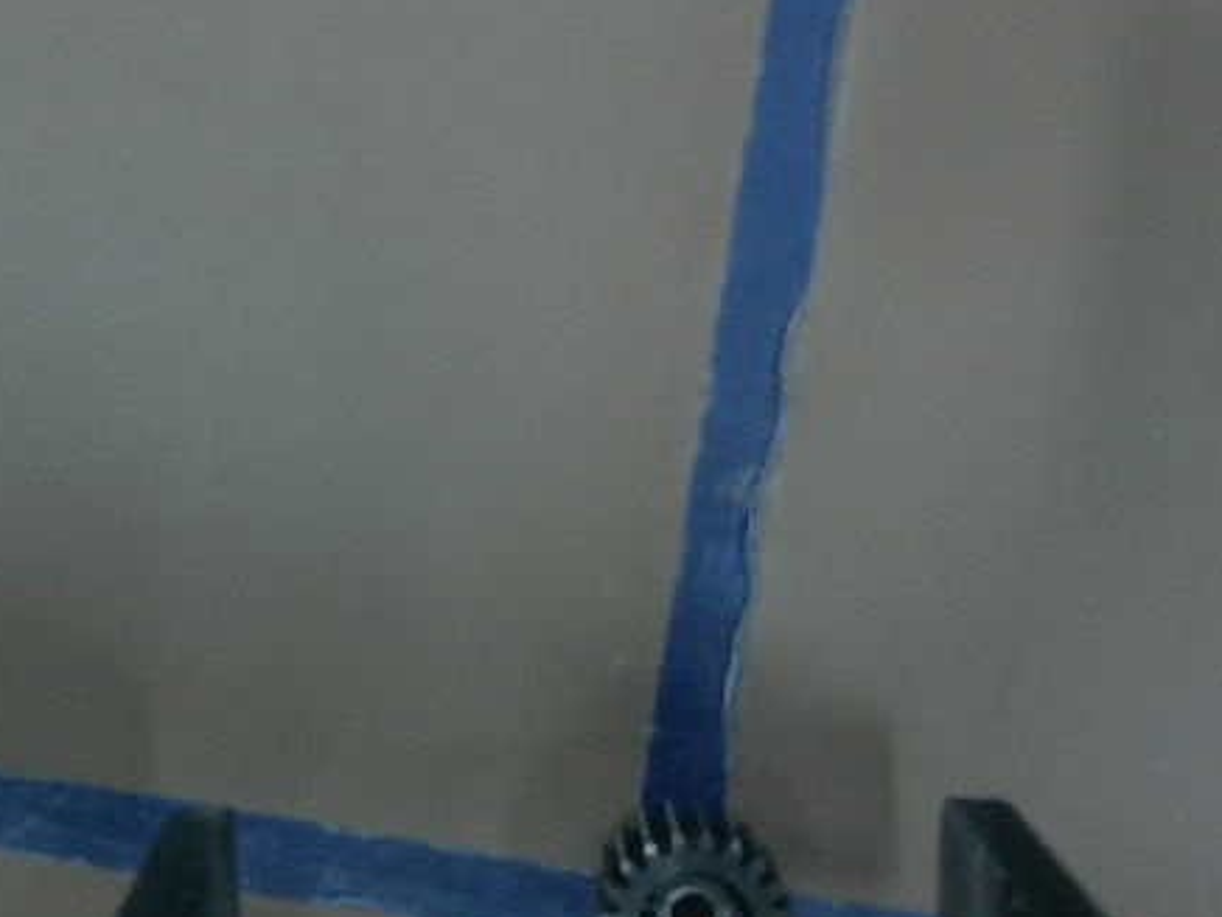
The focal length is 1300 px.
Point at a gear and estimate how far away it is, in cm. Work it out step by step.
Position in the image: (693, 907)
Edge pixels: (601, 912), (788, 912)
Size in pixels = 788 − 601 = 187 px
Real size ≈ 2.2 cm
Distance = focal length × real size ÷ size in pixels = 1300 × 2.2 ÷ 187 = 15.3 cm
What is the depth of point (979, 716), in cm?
15.4
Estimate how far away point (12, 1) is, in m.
0.155
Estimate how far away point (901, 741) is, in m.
0.155
